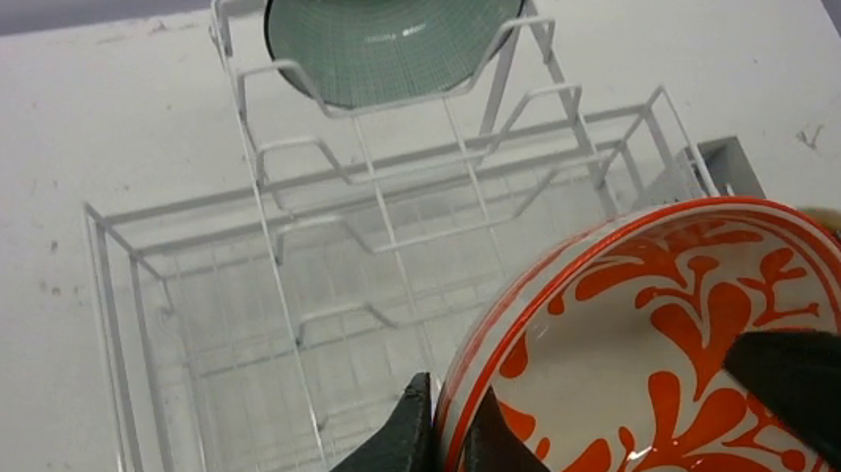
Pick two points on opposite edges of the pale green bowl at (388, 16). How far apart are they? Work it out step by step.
True size ~ 10.3 cm
Edges: (264, 21), (505, 21)
Size in the image = 505 - 264 = 241 px
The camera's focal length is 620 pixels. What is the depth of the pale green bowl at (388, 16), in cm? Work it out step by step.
Distance from the camera = focal length * true size / size in the image = 620 * 10.3 / 241 = 26.5 cm
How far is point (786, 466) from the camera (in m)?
0.165
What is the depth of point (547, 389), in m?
0.170
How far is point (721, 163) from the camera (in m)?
0.474
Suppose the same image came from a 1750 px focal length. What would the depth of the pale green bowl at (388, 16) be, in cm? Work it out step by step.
Distance from the camera = focal length * true size / size in the image = 1750 * 10.3 / 241 = 74.8 cm
